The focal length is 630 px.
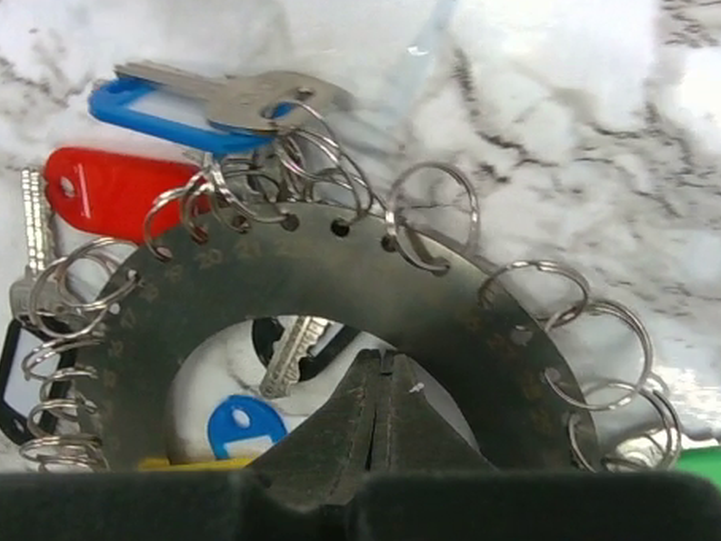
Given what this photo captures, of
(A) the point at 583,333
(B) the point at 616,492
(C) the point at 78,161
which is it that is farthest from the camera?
(C) the point at 78,161

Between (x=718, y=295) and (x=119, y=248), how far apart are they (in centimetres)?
14.4

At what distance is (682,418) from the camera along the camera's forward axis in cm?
13.4

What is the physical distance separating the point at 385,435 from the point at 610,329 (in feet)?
0.219

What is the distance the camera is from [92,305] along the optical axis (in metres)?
0.163

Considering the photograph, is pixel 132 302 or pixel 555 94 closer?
pixel 555 94

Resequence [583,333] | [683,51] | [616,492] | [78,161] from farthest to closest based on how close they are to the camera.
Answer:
[78,161], [583,333], [683,51], [616,492]

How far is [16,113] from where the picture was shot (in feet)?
0.540

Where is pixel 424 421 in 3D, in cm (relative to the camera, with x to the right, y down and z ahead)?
(1.0, 2.4, 9.9)

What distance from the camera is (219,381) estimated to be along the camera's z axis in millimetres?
169

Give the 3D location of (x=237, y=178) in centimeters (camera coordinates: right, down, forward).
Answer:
(-2.8, -2.1, 14.6)

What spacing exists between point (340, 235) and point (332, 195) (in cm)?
1.1

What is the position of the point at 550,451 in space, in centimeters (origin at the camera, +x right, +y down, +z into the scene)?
(4.4, 4.2, 14.0)

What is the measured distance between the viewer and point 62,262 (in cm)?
17.2

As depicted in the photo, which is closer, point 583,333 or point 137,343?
point 583,333

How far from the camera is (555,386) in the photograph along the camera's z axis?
13.5 cm

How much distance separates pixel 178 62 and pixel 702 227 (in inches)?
4.75

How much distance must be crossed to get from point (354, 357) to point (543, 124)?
0.231 feet

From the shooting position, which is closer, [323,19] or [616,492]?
[616,492]

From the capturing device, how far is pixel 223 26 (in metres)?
0.142

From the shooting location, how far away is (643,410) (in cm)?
13.6

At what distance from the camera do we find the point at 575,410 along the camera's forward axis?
13.5 cm

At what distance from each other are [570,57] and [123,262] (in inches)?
4.43
